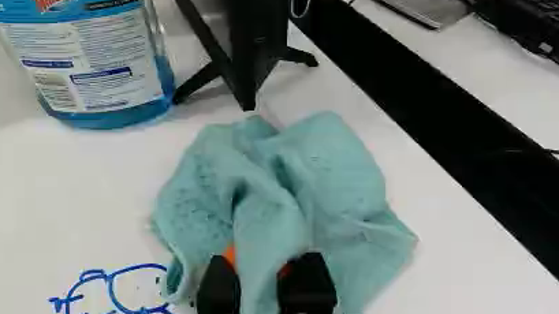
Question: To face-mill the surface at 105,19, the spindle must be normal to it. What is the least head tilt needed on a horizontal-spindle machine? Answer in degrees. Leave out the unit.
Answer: 2

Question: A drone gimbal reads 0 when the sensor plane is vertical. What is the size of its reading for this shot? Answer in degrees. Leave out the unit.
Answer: 48

